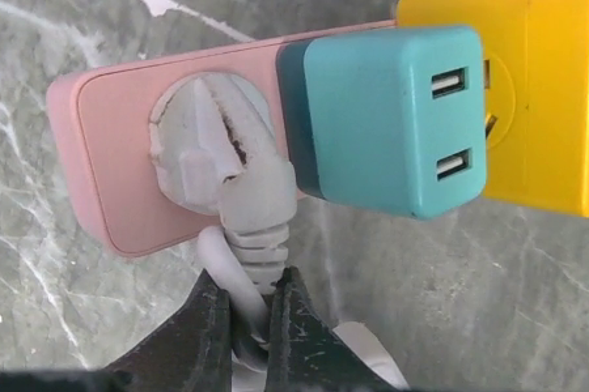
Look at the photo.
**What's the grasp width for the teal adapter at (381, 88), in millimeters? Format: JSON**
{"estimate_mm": 48}

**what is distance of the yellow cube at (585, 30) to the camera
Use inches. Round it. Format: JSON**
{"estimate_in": 5}

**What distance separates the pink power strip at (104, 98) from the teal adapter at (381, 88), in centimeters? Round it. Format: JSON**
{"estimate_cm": 6}

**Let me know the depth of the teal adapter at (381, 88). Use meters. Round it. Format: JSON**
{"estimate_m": 0.12}

